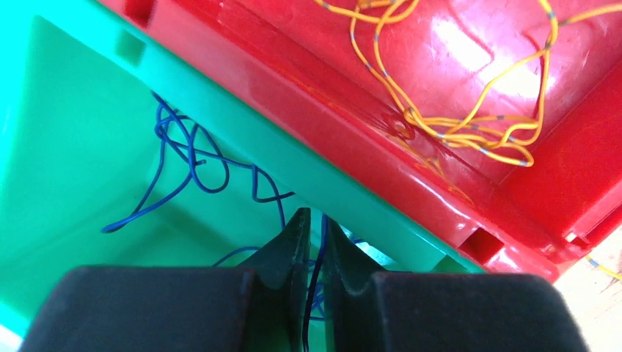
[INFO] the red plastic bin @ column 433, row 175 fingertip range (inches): 3
